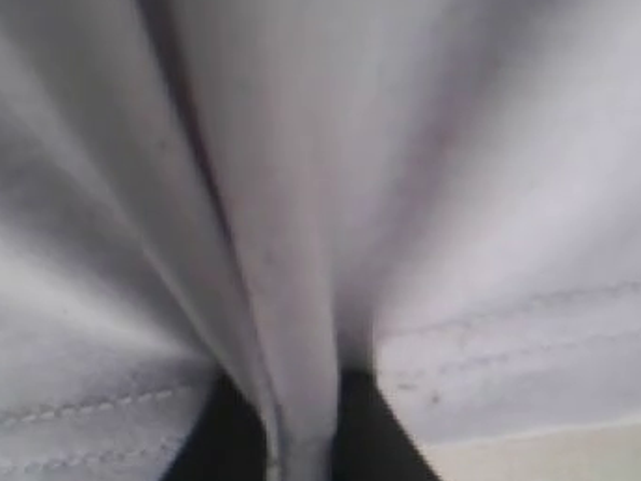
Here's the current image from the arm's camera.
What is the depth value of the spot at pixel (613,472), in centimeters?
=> approximately 12.9 cm
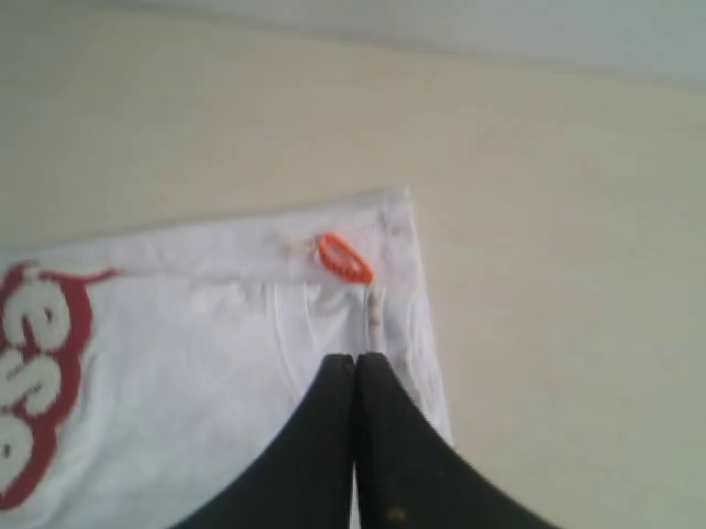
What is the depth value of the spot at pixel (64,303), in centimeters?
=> approximately 38.4 cm
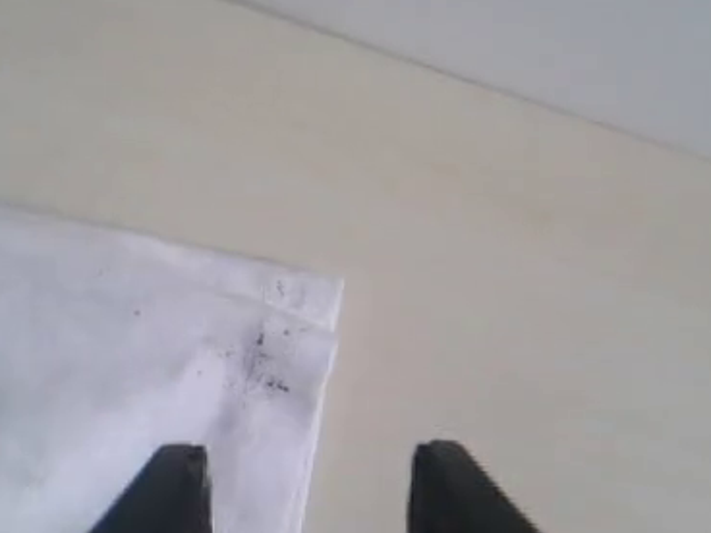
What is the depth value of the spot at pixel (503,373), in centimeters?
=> approximately 26.4 cm
